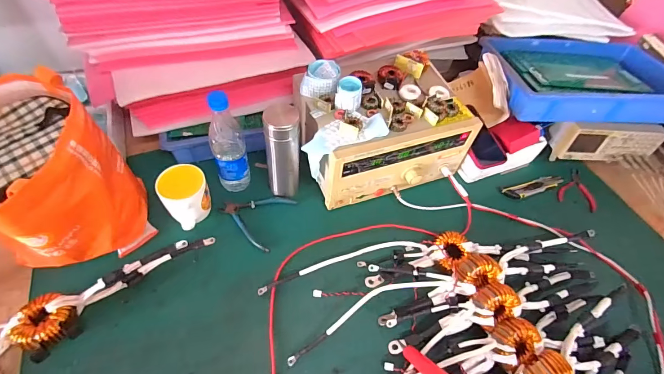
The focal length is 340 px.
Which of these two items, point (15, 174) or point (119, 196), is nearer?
point (15, 174)

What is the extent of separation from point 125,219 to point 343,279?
397 mm

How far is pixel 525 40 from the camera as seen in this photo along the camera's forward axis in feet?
2.834

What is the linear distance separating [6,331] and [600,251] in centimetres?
105.1

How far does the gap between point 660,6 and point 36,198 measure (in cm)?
142.6

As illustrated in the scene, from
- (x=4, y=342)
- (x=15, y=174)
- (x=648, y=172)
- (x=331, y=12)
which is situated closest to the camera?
(x=15, y=174)

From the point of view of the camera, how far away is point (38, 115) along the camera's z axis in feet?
1.698

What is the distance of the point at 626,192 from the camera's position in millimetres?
787

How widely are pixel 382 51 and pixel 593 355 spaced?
0.695 meters

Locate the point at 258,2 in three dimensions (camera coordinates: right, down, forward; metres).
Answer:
(-0.142, -0.359, 0.661)

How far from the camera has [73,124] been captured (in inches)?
19.01

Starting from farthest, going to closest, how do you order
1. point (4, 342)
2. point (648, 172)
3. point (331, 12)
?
point (648, 172), point (331, 12), point (4, 342)

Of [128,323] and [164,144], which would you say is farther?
[164,144]

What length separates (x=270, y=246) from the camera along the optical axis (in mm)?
644

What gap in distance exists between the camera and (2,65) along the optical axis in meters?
0.842

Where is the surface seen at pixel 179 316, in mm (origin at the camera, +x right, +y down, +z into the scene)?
(-247, 210, 553)

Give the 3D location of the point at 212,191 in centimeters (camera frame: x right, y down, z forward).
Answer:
(-24.8, 0.9, 70.9)

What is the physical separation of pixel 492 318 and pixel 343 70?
605 millimetres

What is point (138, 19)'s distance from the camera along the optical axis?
0.621 m

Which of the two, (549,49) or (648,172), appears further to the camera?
(549,49)

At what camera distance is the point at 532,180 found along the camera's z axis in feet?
2.695

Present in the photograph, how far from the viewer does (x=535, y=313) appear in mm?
573

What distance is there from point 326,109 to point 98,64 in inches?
17.42
